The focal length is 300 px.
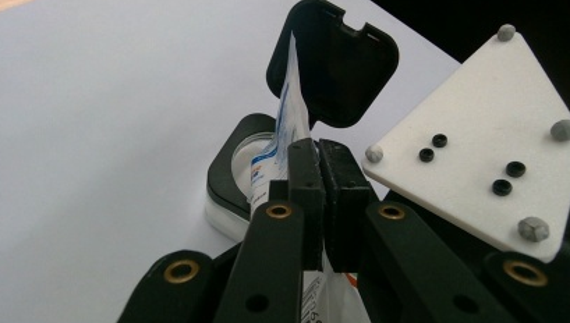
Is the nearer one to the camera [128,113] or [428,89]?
[128,113]

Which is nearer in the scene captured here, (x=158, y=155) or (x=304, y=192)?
(x=304, y=192)

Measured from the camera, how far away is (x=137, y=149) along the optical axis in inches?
10.51

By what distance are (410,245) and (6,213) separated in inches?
10.97

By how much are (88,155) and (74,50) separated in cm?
12.2

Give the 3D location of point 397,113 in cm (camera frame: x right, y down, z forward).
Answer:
(14.1, -6.0, 37.6)

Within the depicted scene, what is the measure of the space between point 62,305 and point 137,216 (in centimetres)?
7.4

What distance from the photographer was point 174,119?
0.955 feet

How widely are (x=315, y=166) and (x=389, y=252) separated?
3.8cm

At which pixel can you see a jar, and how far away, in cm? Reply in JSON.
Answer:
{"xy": [230, 166], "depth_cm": 19.5}

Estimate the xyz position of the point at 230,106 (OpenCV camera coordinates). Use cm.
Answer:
(-5.7, -5.7, 31.4)

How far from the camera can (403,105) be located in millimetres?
386

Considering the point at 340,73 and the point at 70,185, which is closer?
the point at 340,73

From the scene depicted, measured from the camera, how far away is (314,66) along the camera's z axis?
19.5cm

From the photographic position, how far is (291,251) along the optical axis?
0.061 metres

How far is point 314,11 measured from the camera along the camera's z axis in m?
0.174

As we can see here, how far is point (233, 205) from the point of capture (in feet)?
0.607

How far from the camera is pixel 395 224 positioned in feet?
0.229
